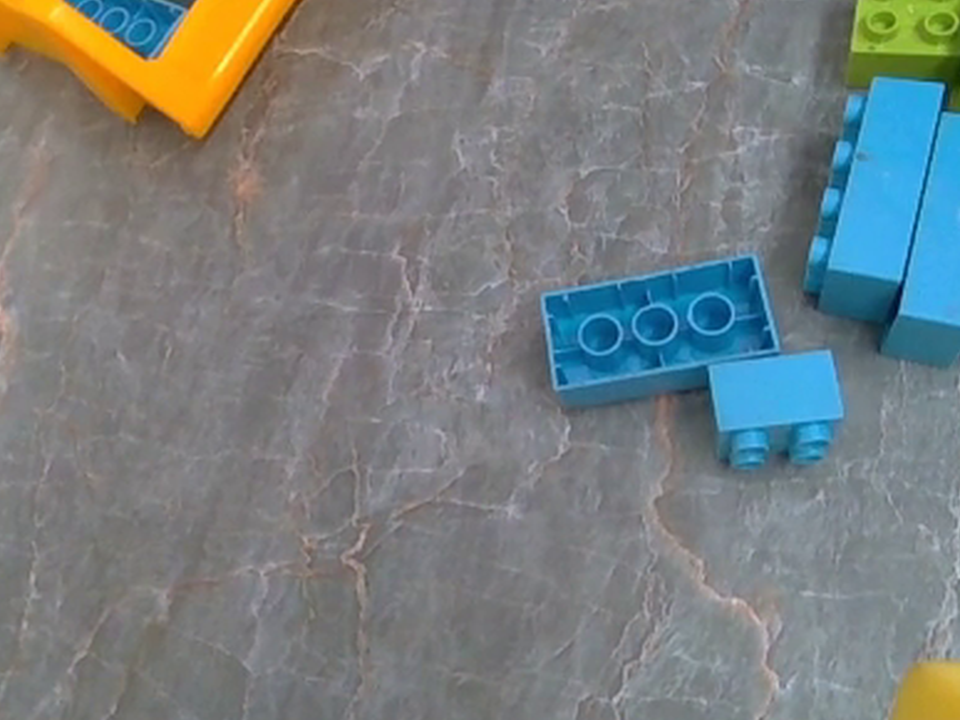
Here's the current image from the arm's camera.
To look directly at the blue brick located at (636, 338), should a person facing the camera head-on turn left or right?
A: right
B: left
B
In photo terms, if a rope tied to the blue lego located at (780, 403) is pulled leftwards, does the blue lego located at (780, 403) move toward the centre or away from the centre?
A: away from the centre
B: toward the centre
B
